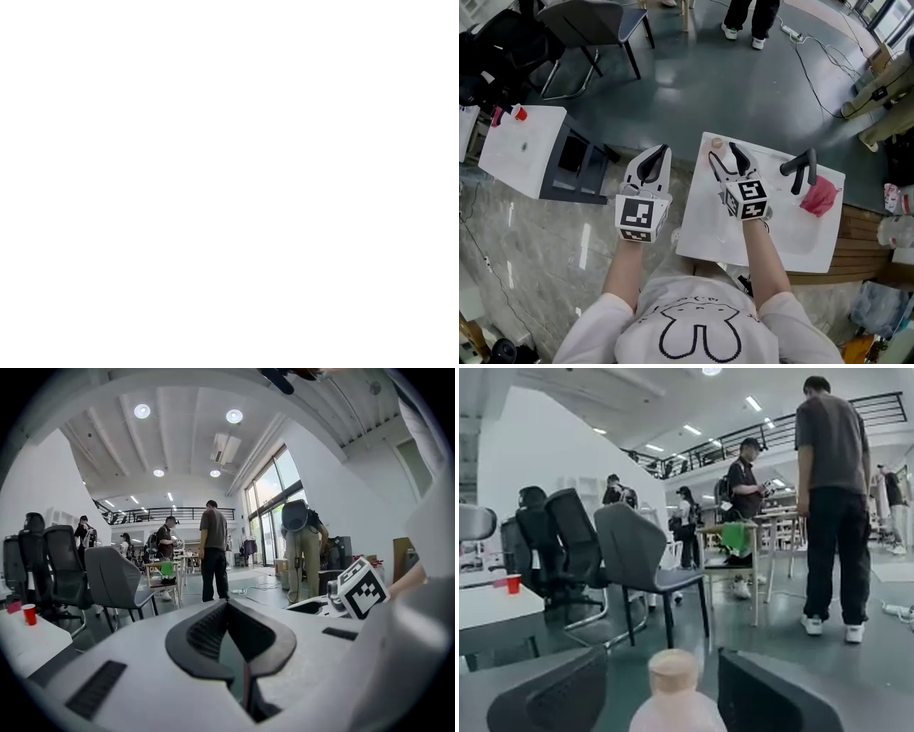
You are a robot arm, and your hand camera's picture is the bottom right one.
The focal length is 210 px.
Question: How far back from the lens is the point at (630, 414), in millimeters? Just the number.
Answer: 6989

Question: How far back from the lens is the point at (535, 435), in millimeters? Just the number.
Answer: 2474

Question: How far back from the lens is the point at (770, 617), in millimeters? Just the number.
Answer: 1507

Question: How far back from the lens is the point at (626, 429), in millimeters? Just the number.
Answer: 7231

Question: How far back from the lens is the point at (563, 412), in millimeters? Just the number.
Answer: 2935

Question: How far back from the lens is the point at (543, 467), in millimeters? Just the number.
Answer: 2643

